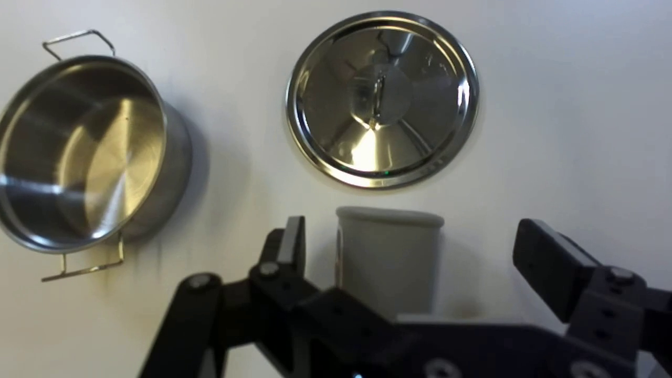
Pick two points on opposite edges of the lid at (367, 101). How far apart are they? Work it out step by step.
True size ≈ 10.0 cm
Edge pixels: (286, 110), (478, 89)
Size in pixels = √((478 − 286)² + (110 − 89)²) = 193 px
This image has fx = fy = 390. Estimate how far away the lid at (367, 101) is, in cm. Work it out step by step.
Depth = focal length × true size ÷ size in pixels = 390 × 10.0 ÷ 193 = 20.2 cm
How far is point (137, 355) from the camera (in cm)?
20.2
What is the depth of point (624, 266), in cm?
16.8
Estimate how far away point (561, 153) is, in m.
0.183
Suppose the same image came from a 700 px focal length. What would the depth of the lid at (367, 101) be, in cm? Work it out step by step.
Depth = focal length × true size ÷ size in pixels = 700 × 10.0 ÷ 193 = 36.3 cm
